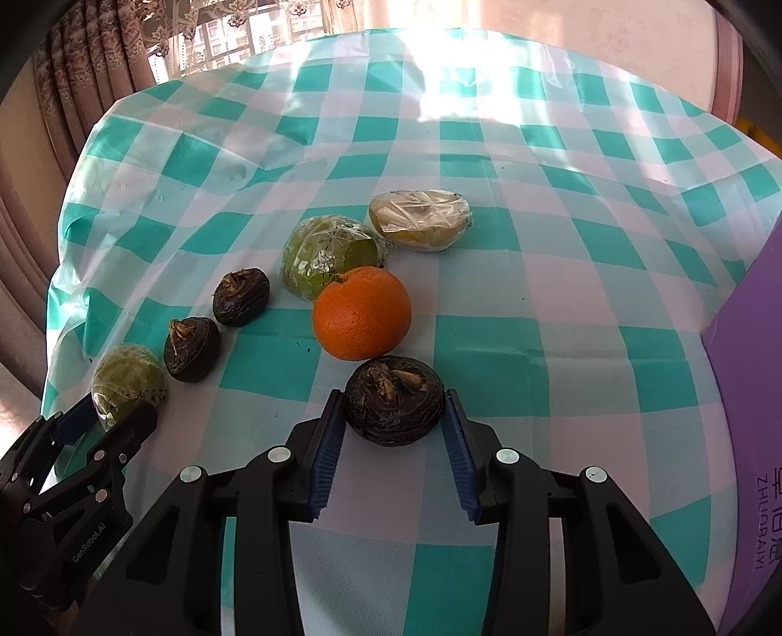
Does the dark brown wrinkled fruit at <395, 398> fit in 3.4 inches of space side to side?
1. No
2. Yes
2. Yes
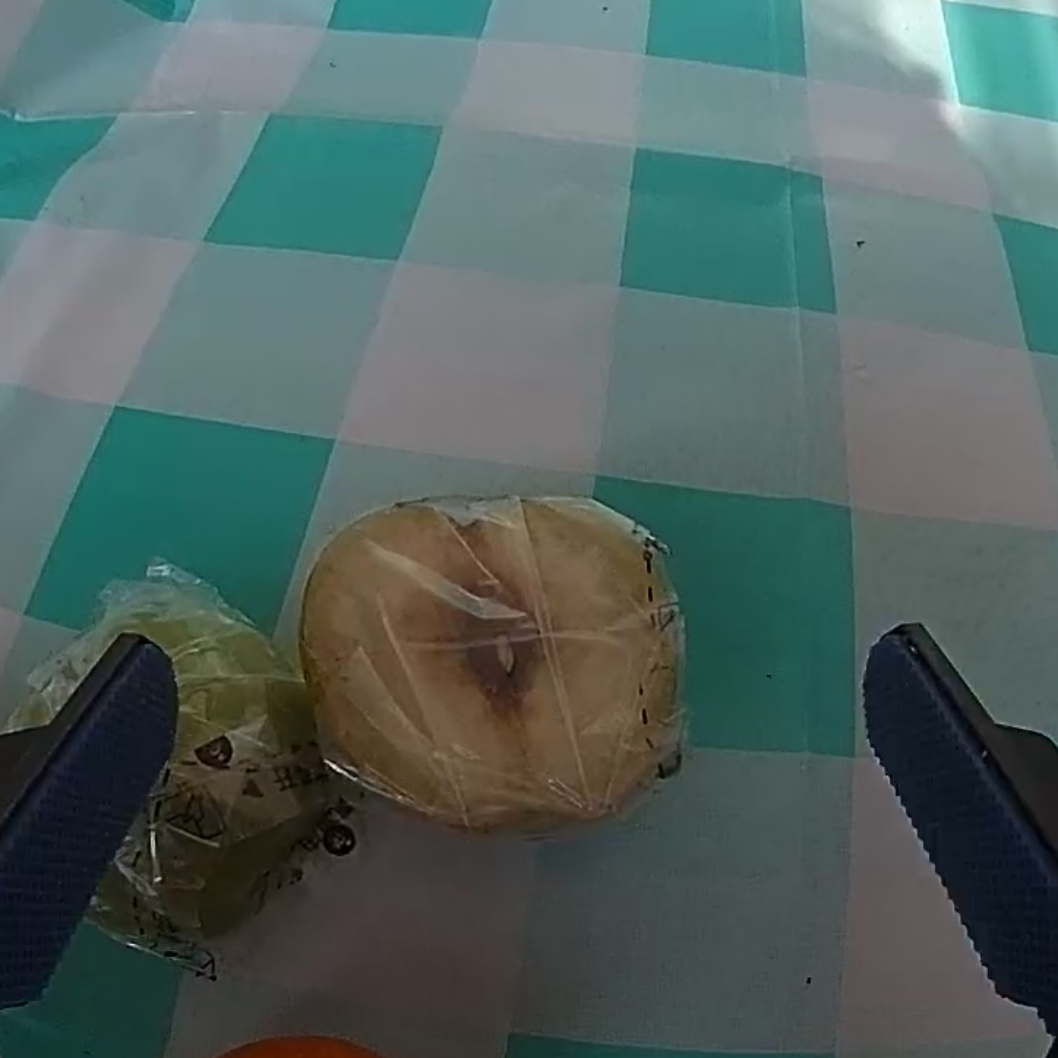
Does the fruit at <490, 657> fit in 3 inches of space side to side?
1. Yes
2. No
1. Yes
